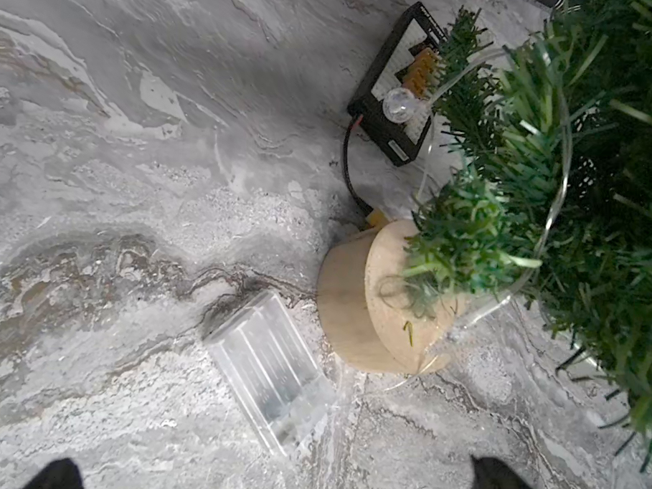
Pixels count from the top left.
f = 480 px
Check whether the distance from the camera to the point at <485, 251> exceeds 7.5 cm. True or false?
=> true
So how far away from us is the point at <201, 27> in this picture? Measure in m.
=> 0.318
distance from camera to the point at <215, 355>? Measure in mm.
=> 272
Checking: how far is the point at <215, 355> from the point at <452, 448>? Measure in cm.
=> 21.1
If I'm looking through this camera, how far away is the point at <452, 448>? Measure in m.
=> 0.384
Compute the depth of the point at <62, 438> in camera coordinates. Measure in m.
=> 0.225
